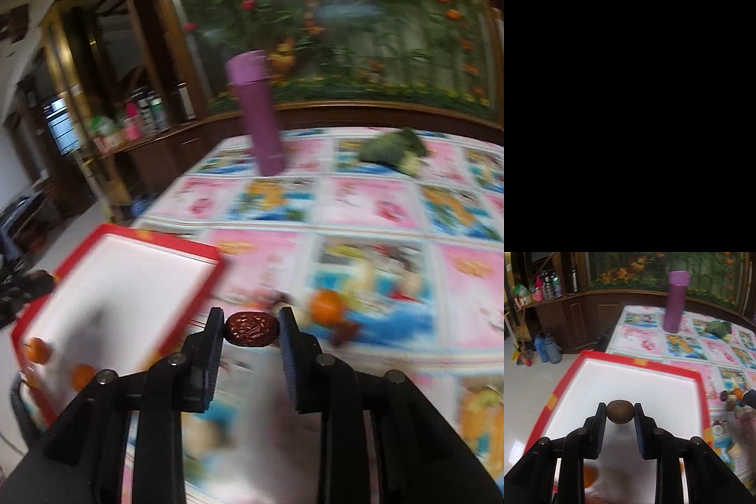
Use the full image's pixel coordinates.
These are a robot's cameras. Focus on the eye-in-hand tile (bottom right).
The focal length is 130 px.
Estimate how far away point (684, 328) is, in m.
0.44
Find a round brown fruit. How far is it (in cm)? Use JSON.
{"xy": [620, 414], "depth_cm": 10.9}
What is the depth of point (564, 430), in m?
0.18
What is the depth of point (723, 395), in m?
0.21
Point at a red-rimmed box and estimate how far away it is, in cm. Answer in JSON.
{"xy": [701, 390], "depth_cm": 21.7}
